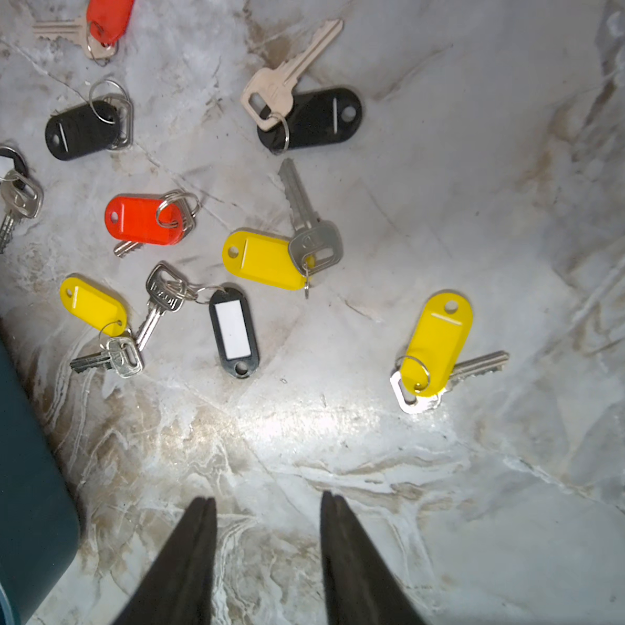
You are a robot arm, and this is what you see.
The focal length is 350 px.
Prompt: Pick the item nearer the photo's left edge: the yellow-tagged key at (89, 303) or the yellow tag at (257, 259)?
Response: the yellow-tagged key

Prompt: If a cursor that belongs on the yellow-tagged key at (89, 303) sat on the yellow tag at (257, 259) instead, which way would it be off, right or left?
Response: right

